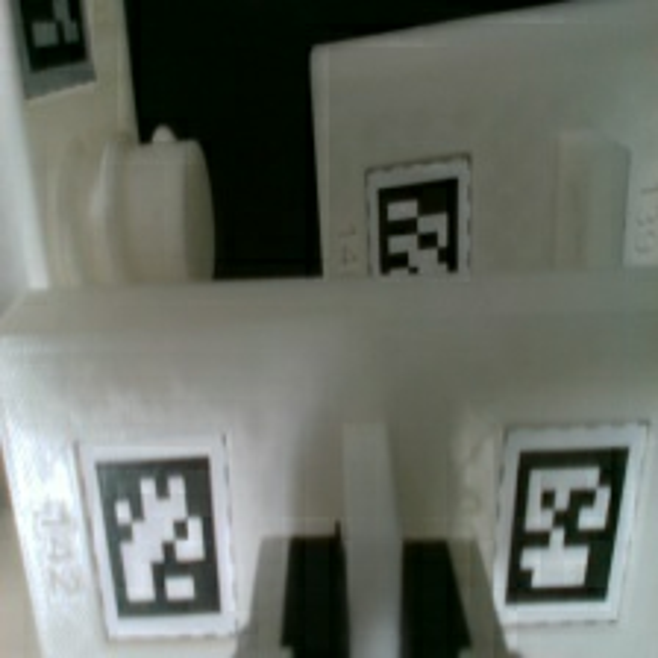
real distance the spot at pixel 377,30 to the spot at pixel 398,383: 6.6 cm
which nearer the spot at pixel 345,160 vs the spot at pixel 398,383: The spot at pixel 398,383
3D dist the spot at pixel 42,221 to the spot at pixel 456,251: 9.2 cm
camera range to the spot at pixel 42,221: 8.8 cm
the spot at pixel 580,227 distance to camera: 10.4 cm
